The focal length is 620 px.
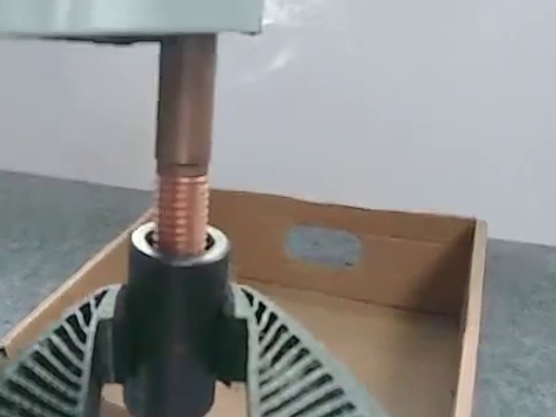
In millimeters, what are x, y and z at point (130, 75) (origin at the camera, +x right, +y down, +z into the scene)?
(-126, -114, 521)

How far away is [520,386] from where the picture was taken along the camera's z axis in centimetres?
33.1

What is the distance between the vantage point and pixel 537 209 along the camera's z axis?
0.468 meters

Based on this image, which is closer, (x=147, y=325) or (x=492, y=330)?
(x=147, y=325)

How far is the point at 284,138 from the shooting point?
1.676 feet

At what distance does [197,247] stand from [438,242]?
28.8 centimetres

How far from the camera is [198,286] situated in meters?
0.109

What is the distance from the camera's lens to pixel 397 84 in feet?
1.519

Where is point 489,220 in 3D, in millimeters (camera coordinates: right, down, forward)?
(161, 9, 485)

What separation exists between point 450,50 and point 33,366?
40.4cm

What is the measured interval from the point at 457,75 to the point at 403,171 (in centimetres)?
8.4

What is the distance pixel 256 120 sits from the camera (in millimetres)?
512

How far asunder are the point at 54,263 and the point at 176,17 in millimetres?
397

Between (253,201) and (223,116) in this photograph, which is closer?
(253,201)

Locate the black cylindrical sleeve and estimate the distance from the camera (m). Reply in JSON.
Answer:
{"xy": [171, 317], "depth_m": 0.109}

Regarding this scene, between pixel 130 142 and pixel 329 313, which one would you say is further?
pixel 130 142

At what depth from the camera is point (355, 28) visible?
0.455 m

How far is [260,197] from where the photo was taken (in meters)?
0.400
